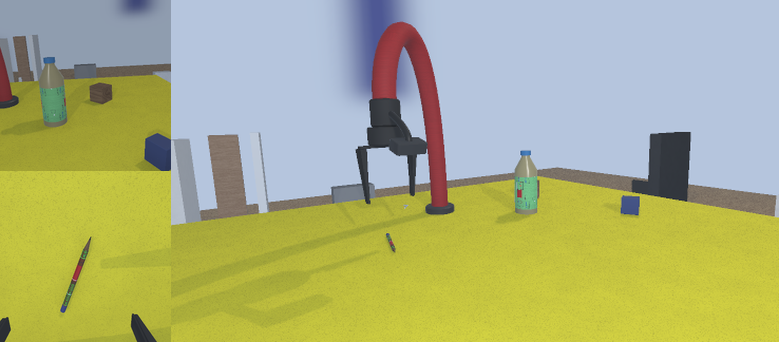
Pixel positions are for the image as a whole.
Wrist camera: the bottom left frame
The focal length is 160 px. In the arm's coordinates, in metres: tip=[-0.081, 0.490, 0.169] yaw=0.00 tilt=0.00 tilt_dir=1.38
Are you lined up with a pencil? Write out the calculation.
Pencil: at (76, 276)
Going straight down, the gripper lands at: (74, 269)
Error right in the picture ≈ 0.003 m
Error up in the picture ≈ -0.008 m
Picture right, in the arm's axes = (cos(yaw), sin(yaw)) = (cos(0.00), sin(0.00)) = (1.000, 0.000)
Picture up, in the arm's axes = (-sin(yaw), cos(yaw)) = (0.000, 1.000)
Move = error right × picture right + error up × picture up = 0.003 × (1.000, 0.000) + (-0.008) × (0.000, 1.000) = (0.003, -0.008) m
Goal = tip + move = (-0.081, 0.490) + (0.003, -0.008) = (-0.078, 0.482) m
Length of the move = √(0.003² + (-0.008)²) = 0.009 m
Lined up (within 0.02 m)? 0.009 < 0.02, so yes
